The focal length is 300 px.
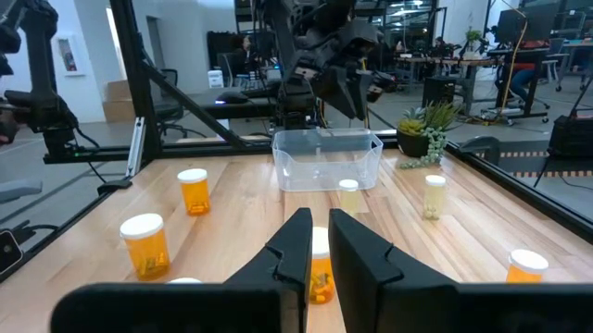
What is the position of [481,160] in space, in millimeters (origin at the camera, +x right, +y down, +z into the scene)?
(381, -18, 612)

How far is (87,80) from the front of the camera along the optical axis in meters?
4.059

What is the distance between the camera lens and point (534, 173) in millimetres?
2560

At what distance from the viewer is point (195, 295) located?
0.036m

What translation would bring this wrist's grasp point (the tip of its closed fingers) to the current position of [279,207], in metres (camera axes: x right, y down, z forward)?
(-0.035, 0.044, 0.386)

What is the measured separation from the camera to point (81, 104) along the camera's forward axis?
4.142 meters

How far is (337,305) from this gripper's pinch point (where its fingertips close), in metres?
0.225

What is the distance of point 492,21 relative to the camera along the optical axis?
12.100 ft

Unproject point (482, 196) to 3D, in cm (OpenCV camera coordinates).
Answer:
(31.4, 4.5, 50.2)

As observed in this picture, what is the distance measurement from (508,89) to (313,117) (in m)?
3.893

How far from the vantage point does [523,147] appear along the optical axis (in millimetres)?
3122

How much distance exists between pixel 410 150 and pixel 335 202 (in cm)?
28.0

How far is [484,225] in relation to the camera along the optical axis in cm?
42.1

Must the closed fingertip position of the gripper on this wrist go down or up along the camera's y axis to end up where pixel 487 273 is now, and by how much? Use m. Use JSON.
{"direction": "down", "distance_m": 0.097}

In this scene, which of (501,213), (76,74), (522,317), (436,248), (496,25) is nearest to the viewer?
(522,317)

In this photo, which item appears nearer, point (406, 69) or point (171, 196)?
point (171, 196)

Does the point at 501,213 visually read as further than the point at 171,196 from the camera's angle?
No

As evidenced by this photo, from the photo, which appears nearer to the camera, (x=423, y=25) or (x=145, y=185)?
(x=145, y=185)

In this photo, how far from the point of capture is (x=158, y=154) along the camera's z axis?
0.748m

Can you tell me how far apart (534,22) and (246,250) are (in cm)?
455.8

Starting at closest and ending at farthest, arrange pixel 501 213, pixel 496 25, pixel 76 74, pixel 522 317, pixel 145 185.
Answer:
pixel 522 317, pixel 501 213, pixel 145 185, pixel 496 25, pixel 76 74

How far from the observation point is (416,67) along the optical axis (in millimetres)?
4430

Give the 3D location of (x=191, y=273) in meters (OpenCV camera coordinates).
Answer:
(-0.120, 0.122, 0.352)

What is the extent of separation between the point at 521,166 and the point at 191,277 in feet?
10.600

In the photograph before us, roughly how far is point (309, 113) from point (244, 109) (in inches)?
16.57

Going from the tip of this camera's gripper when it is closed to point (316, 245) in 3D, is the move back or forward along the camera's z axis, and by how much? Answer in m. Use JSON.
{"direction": "forward", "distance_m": 0.175}

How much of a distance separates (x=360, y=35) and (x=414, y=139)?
0.305 m
